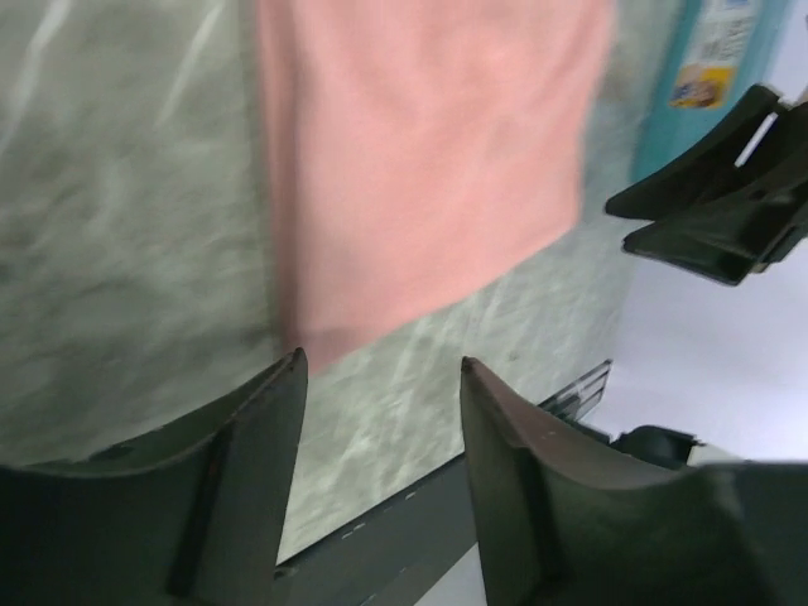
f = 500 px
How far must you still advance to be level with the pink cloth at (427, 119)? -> 0.117 m
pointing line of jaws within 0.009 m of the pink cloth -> nope
